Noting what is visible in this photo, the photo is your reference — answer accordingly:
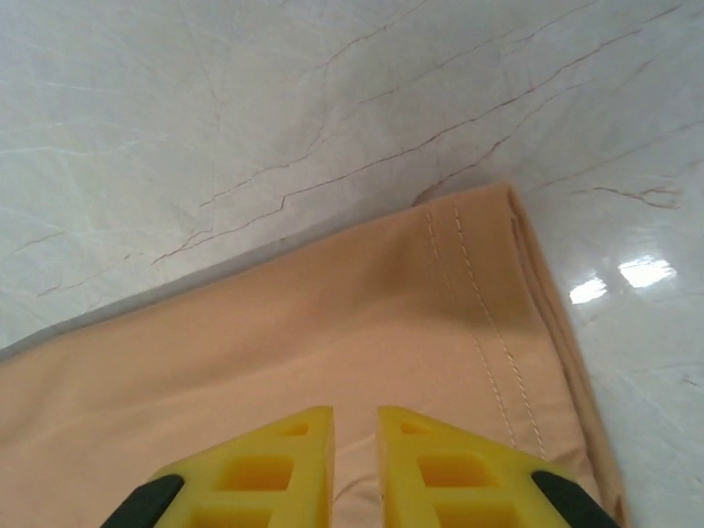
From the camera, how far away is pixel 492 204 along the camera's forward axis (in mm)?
102

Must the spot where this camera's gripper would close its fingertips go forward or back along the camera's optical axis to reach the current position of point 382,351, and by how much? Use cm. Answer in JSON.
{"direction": "forward", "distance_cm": 3.5}

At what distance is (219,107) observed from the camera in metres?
0.110

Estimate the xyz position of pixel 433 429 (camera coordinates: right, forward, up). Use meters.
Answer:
(0.016, 0.077, -0.029)

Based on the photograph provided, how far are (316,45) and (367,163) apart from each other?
29 mm

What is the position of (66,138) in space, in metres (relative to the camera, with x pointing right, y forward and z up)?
(-0.081, 0.124, 0.037)

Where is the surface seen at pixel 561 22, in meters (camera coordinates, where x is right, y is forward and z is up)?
(0.044, 0.087, 0.049)

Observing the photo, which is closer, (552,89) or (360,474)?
(552,89)

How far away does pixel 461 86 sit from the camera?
0.096m

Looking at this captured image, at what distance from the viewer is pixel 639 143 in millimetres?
92

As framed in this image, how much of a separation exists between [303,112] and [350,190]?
0.073ft

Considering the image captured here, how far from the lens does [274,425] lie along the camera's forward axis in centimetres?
8.0

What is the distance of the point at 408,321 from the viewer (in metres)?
0.122

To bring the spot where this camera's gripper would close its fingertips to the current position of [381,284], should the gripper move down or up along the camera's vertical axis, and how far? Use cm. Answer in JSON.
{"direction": "up", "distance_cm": 3.0}

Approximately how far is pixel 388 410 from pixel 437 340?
0.041 meters

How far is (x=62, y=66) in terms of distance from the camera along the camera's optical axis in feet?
0.377

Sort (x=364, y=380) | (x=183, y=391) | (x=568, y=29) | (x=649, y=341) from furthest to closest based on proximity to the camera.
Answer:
(x=183, y=391) → (x=364, y=380) → (x=649, y=341) → (x=568, y=29)

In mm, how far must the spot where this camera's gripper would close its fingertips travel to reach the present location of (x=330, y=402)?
49

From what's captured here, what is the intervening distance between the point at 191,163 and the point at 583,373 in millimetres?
120

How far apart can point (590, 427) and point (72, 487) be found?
0.217 m

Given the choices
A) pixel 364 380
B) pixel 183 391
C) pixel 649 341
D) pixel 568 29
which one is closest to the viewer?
pixel 568 29

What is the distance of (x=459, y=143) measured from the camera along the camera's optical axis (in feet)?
0.330

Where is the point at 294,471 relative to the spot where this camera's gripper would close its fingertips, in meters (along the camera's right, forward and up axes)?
(-0.009, -0.028, 0.004)

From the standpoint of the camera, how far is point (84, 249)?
0.455ft

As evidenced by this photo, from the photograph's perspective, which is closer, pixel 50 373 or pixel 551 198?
pixel 551 198

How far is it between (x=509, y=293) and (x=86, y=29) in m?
0.128
